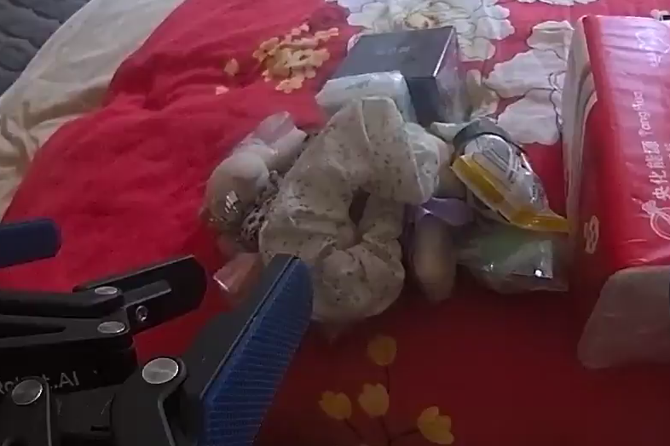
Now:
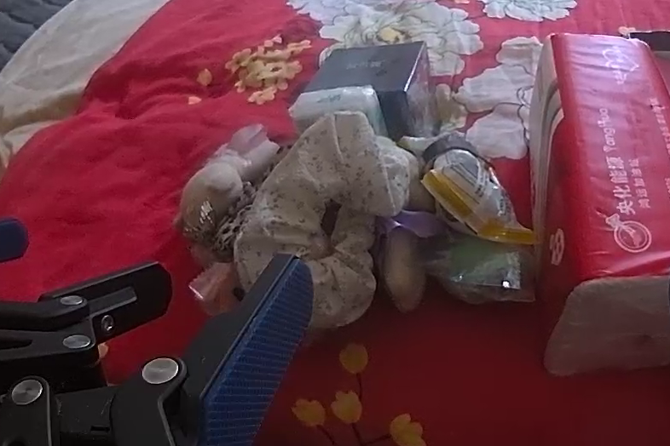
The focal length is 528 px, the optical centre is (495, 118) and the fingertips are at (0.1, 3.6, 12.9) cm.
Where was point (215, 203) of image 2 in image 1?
[241, 193]
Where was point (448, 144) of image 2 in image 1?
[479, 129]
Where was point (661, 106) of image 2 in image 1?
out of view
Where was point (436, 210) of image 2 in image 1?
[466, 197]
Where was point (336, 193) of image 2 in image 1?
[364, 181]
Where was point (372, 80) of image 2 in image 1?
[400, 66]
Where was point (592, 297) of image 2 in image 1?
[627, 287]
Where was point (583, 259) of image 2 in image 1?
[618, 247]
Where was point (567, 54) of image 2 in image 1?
[600, 37]
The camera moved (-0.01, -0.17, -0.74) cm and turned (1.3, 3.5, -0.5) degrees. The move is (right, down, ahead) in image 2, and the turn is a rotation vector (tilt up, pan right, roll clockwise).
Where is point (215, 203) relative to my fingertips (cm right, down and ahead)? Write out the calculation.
Match in image 1: (241, 193)
Lens distortion: too large to triangulate
Estimated depth ~ 26.9 cm
Right of the camera ~ -16.1 cm
Down from the camera ~ 4.9 cm
Offset = (right, down, depth) - fingertips = (-16.1, 4.9, 26.9) - (0.1, 3.6, 12.9) = (-16.2, 1.3, 14.0) cm
Would closing now pinch that exact spot? no
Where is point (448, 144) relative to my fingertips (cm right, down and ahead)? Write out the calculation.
Match in image 1: (479, 129)
Lens distortion: small
Without the rotation = (479, 129) rotated by (-1.3, -3.5, 0.5) degrees = (446, 141)
Shift in y = 141 - 144 = -3 px, too small to triangulate
Estimated depth ~ 29.7 cm
Right of the camera = (x - centre x) * depth / focal length = (448 - 495) * 29.7 / 528 = -2.6 cm
Down from the camera = (y - centre y) * depth / focal length = (144 - 118) * 29.7 / 528 = 1.5 cm
Offset = (right, down, depth) - fingertips = (-2.6, 1.5, 29.7) - (0.1, 3.6, 12.9) = (-2.7, -2.1, 16.8) cm
Would closing now pinch that exact spot? no
